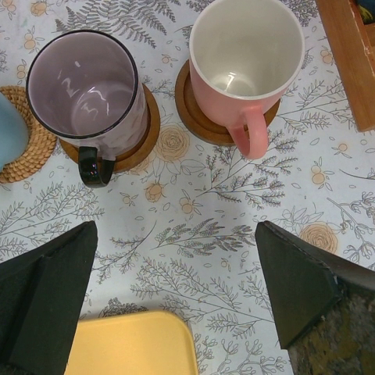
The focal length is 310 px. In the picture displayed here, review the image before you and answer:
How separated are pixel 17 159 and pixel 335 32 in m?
0.359

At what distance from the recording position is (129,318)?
0.979 feet

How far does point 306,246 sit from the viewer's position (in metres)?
0.110

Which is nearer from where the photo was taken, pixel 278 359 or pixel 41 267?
pixel 41 267

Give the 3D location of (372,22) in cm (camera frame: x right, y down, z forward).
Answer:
(17.1, -15.2, 28.8)

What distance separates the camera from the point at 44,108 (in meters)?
0.250

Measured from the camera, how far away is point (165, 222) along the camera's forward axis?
316mm

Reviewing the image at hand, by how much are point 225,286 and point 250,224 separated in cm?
6.7

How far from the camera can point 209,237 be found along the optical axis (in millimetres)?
314

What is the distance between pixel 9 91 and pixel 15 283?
0.322 metres

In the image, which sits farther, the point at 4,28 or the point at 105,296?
the point at 4,28

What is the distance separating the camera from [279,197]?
317 mm

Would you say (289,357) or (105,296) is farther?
(105,296)

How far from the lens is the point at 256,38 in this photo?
0.850ft

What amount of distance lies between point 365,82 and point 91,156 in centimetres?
26.2

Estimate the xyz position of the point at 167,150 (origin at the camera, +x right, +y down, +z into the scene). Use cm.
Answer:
(-2.1, -3.9, 32.4)

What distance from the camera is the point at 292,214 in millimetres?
315

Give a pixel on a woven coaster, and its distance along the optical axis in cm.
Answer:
[31,140], 32.1 cm
